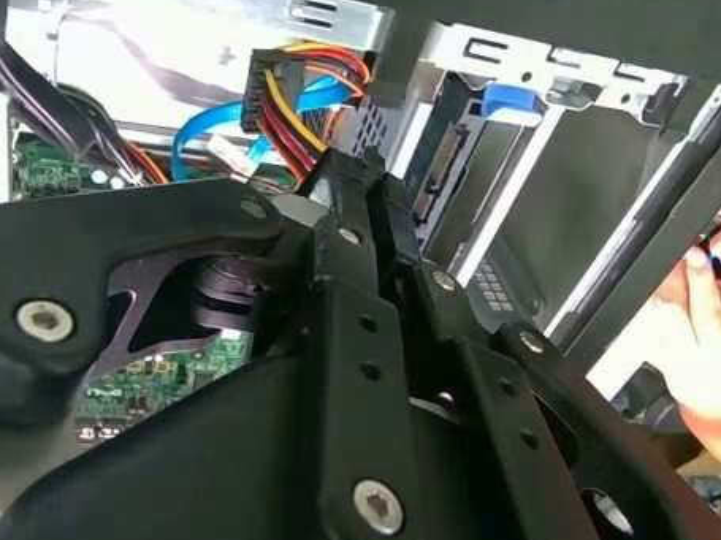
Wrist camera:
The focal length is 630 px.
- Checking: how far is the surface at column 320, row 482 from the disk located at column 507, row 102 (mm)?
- roughly 146 millimetres
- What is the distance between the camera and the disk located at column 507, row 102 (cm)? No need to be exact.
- Roughly 18 centimetres.
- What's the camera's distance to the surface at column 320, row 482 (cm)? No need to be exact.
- It's roughly 7 centimetres from the lens.
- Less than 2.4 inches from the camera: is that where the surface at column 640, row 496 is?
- nope
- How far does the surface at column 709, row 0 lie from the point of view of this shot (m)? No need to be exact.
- That's 0.16 metres.
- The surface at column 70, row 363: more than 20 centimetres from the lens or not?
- nope
